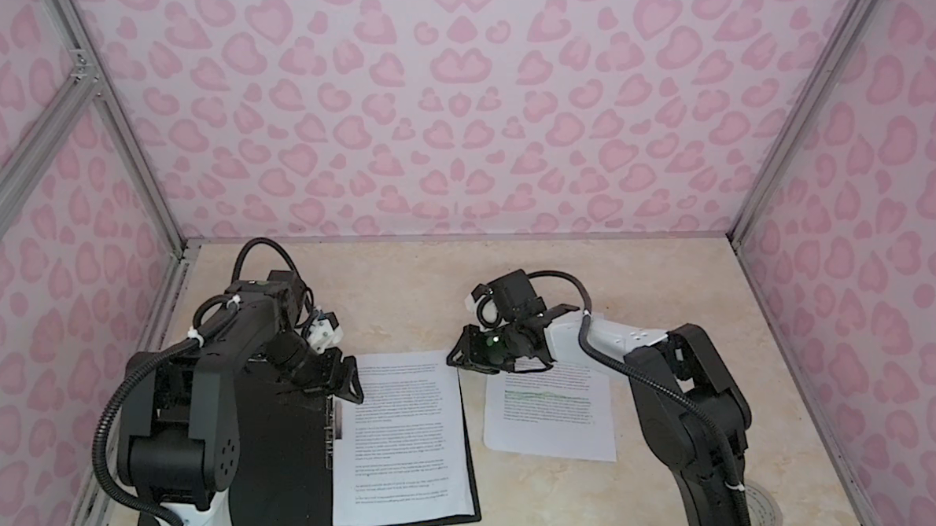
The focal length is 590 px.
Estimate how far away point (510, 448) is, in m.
0.94
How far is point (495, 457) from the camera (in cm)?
93.5
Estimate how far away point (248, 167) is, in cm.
112.2
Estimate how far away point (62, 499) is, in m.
0.90
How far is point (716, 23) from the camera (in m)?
0.93
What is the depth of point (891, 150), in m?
0.88
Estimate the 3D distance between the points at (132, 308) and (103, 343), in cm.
10.8
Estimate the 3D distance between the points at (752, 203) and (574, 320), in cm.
66.7
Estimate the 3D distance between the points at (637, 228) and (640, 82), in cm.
35.0
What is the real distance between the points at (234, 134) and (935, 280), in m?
1.12
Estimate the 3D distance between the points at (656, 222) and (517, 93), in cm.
45.2
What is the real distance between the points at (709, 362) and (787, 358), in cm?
61.9
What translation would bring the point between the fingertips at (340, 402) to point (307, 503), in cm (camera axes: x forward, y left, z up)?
-6.1, 3.9, -13.7
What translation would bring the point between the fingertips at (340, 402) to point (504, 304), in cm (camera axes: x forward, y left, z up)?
-5.2, -25.4, 15.7
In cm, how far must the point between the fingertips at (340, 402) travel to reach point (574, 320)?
39.6
